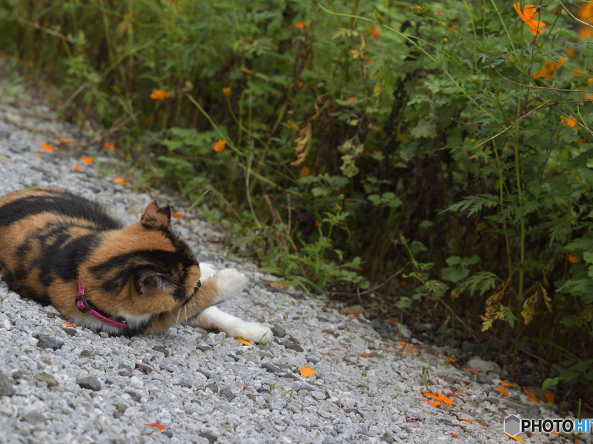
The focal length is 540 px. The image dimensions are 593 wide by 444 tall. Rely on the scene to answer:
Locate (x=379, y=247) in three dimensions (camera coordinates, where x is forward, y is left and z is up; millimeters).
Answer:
(4723, -722, -220)

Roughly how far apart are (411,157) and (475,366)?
1.62 metres

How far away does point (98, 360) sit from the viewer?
2.59 metres

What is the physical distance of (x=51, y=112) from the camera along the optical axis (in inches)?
269

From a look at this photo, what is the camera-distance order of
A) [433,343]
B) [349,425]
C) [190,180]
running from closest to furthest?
[349,425], [433,343], [190,180]

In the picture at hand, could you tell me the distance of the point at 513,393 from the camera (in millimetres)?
3763

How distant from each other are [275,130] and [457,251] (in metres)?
2.04

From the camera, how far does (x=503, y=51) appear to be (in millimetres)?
3478

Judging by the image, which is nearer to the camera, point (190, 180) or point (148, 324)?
point (148, 324)

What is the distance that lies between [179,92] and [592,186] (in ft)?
13.1

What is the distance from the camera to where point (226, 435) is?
2.37 m

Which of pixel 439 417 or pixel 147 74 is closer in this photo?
pixel 439 417

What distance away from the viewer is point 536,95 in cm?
338

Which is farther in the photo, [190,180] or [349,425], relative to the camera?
[190,180]

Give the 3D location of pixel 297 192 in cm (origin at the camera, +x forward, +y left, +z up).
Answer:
(478, -1, 26)

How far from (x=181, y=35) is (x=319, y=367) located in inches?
146

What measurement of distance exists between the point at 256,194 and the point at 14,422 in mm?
3770

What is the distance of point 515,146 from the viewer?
348 cm

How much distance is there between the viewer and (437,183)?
13.3 feet

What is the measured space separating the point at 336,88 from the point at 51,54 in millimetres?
4699

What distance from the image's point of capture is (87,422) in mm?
2161

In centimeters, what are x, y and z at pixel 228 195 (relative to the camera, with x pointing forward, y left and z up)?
(553, 69, 27)

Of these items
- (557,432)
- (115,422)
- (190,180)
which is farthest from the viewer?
(190,180)
